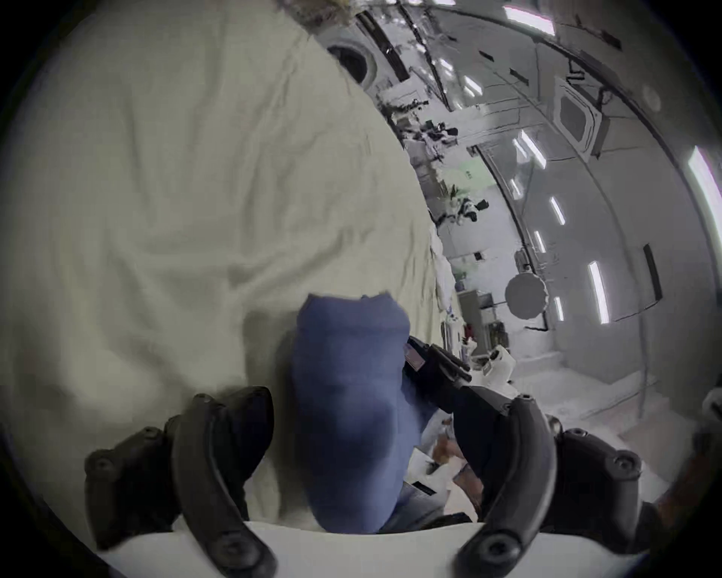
Question: Camera-to-spot at (x=352, y=125) range (feet)? Tell me briefly.
Answer: I'd say 1.0 ft.

Question: Is the spot at (x=290, y=211) more than 0.3 ft from where the picture was taken? True or false?
Answer: True.

Question: Estimate how far from the lens the spot at (x=522, y=187) is. (in feet) Tell me briefly.
Answer: About 18.2 ft.

Question: In terms of depth, which comes first from the camera: the spot at (x=478, y=172) or the spot at (x=498, y=284)? Tell me briefly.
Answer: That's the spot at (x=478, y=172).

Question: Estimate the camera's range to the spot at (x=402, y=114). (in feet) Tell me briefly.
Answer: Around 16.2 ft.

Question: Quick one: depth of the spot at (x=473, y=233) (feet)? Tell me briefly.
Answer: That's 15.3 ft.

